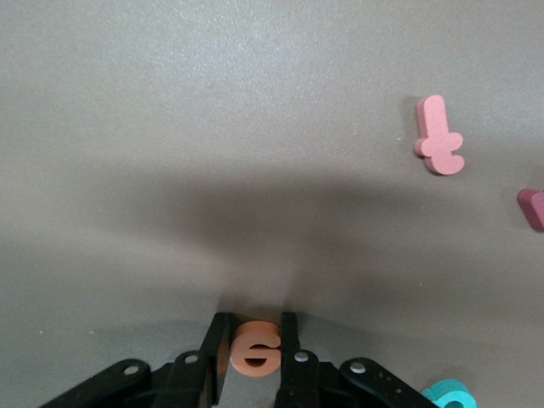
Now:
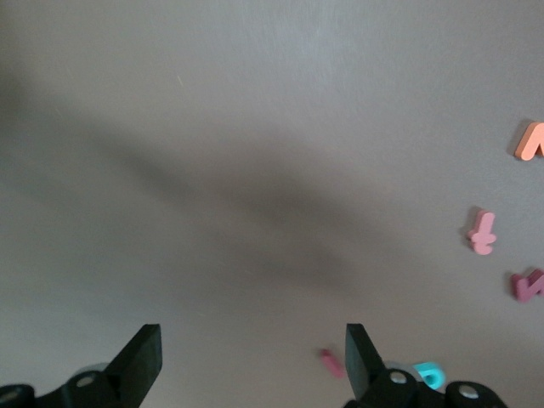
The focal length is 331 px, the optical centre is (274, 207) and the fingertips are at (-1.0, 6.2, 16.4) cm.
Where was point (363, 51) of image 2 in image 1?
out of view
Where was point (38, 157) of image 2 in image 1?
out of view
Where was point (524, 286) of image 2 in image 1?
[541, 204]
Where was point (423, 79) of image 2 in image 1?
out of view
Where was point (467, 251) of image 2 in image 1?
[427, 175]
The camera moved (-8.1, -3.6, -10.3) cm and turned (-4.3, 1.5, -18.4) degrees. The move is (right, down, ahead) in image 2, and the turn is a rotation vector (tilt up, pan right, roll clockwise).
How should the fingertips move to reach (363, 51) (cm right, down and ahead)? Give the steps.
Match in image 1: out of view, so can't triangulate
Depth by eye ≈ 20.7 cm
Right of the camera = (x − centre x) × depth ÷ focal length = (363 − 274) × 20.7 ÷ 331 = 5.6 cm
Down from the camera = (y − centre y) × depth ÷ focal length = (51 − 207) × 20.7 ÷ 331 = -9.8 cm
Offset = (right, down, depth) − fingertips = (5.6, -9.8, 20.7) − (-1.0, 6.2, 16.4) = (6.6, -16.0, 4.3) cm
Between the fingers? no
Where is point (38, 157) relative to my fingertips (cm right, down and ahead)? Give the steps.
Match in image 1: out of view, so can't triangulate
Depth by eye ≈ 23.5 cm
Right of the camera ≈ -17.0 cm
Down from the camera ≈ -3.6 cm
Offset = (right, down, depth) − fingertips = (-17.0, -3.6, 23.5) − (-1.0, 6.2, 16.4) = (-16.0, -9.8, 7.1) cm
Between the fingers? no
